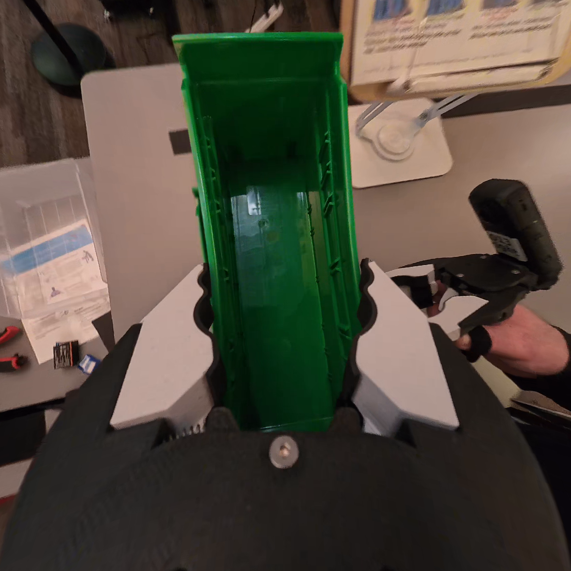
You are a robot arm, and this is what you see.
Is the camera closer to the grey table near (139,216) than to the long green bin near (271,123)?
No.
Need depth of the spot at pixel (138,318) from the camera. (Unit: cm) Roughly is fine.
Around 40 cm.
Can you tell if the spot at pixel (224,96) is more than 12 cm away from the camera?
Yes.
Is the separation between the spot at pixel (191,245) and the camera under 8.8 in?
No.
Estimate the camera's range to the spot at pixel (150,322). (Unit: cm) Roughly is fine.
About 9 cm from the camera.
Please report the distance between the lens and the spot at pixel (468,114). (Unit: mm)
Looks like 502 mm.
